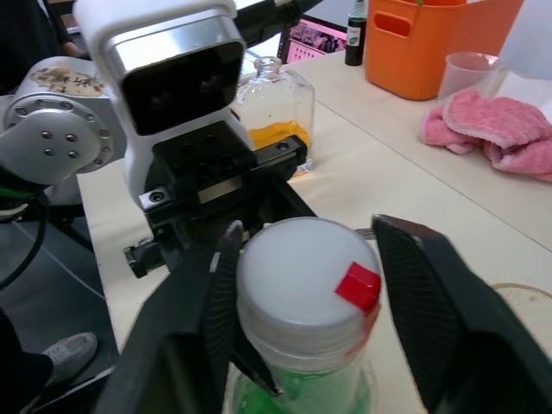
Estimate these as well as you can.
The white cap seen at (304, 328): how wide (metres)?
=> 0.028 metres
